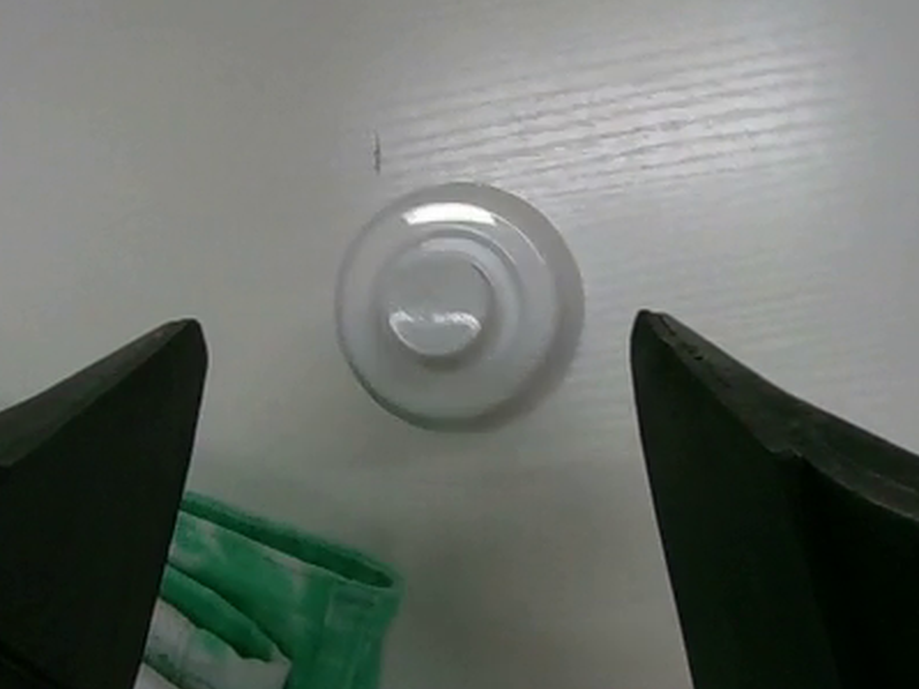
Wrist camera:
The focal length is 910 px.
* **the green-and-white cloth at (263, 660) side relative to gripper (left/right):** left
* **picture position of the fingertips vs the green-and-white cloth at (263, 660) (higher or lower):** higher
